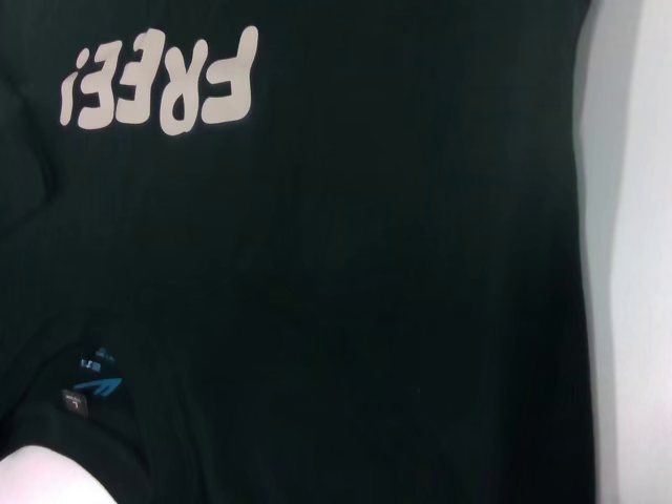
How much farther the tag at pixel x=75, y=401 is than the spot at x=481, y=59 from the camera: one hundred five millimetres.
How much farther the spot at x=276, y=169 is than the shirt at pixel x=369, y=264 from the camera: thirty-nine millimetres.
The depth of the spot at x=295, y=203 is two hundred seventy-seven millimetres.
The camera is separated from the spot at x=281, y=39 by two hundred ninety-nine millimetres.
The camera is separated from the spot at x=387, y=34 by two hundred sixty-one millimetres.
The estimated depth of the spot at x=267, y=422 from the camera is two hundred sixty-seven millimetres.
